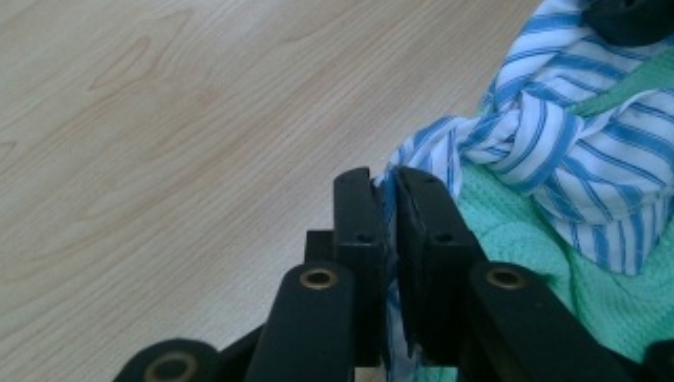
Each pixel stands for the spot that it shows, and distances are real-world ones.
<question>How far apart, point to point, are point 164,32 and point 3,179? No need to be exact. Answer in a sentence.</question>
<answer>They're about 94 mm apart.</answer>
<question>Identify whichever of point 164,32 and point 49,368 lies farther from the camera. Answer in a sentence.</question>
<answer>The more distant is point 164,32.</answer>
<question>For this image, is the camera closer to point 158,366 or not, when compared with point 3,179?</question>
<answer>Yes.</answer>
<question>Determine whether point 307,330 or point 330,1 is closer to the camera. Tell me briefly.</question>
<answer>Looks like point 307,330.</answer>
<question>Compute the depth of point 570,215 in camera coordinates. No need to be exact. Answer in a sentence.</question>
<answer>The depth is 120 mm.</answer>
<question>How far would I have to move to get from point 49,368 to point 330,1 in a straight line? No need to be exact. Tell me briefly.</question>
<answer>Around 194 mm, point to point.</answer>
